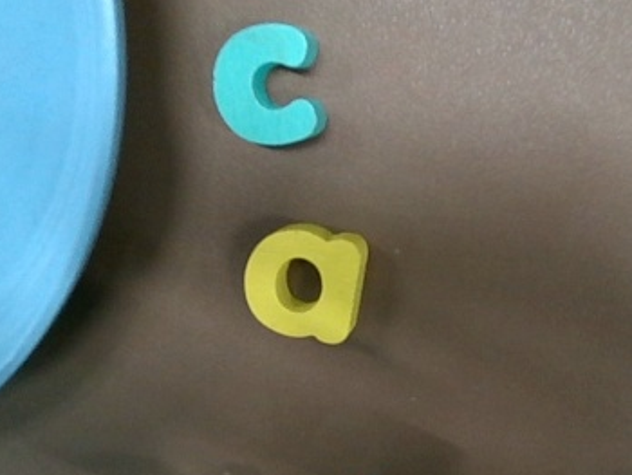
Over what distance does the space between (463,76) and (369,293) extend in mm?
51

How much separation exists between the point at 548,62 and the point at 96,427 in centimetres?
13.7

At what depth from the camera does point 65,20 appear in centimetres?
14.9

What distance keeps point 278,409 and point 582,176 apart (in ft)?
0.289

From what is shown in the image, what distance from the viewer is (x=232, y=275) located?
0.164 meters

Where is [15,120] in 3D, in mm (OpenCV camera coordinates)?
(-64, -25, 160)

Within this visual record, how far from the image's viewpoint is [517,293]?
15.0 cm

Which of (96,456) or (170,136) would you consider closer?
(170,136)

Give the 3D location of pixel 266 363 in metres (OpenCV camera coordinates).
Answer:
(-0.011, 0.030, 0.166)

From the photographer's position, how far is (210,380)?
0.559 feet

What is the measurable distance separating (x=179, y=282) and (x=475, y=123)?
7.7 cm

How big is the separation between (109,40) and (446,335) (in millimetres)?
91

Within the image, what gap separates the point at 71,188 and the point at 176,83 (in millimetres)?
32

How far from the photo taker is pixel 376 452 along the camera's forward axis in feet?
0.540

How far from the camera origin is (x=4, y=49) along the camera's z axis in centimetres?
15.8

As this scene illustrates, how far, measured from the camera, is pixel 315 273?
6.29 inches

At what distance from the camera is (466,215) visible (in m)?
0.149

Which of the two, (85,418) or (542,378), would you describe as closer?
(542,378)

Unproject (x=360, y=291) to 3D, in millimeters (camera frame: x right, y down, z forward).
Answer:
(10, 12, 154)

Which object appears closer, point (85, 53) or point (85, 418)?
point (85, 53)

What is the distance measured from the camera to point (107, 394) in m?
0.177
